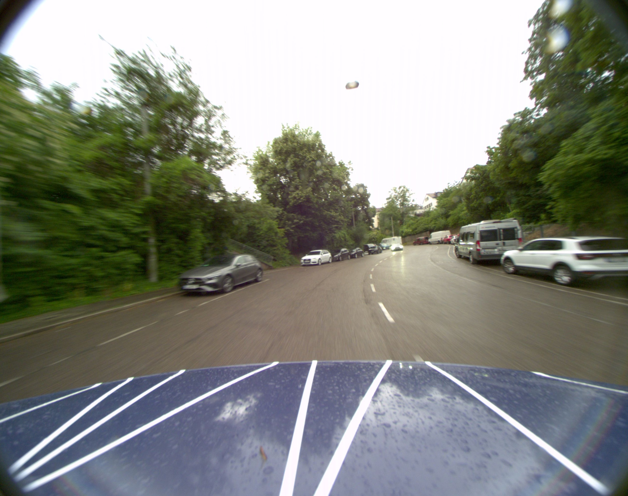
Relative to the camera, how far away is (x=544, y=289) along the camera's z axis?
23.7 ft

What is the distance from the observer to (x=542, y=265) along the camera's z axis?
7.82m

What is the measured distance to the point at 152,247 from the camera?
10.1 metres

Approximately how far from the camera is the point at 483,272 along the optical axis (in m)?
11.0

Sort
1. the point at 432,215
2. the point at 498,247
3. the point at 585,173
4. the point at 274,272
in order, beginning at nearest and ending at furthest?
the point at 585,173 → the point at 498,247 → the point at 274,272 → the point at 432,215

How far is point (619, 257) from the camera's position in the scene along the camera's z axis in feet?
20.7

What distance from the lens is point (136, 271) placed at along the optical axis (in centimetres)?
923

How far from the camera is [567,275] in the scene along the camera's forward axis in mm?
6925

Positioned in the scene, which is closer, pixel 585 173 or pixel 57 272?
pixel 57 272

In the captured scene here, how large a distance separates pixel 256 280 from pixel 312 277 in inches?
124

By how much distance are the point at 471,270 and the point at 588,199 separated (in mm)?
5077

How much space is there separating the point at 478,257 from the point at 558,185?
16.4 ft

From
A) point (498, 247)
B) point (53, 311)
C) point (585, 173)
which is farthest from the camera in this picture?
point (498, 247)

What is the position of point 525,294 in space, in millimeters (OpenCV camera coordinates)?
(6484, 1361, 6809)

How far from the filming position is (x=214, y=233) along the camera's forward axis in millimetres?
13884

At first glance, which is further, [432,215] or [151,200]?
[432,215]

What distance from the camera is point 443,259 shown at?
56.8ft

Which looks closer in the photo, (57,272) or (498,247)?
(57,272)

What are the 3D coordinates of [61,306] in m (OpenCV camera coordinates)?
(-7.55, 1.67, 6.56)

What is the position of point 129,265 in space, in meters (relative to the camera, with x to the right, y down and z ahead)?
(-7.05, 0.56, 8.36)

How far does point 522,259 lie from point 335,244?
25.3 meters

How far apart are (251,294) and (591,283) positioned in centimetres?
1070

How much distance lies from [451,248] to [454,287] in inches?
842
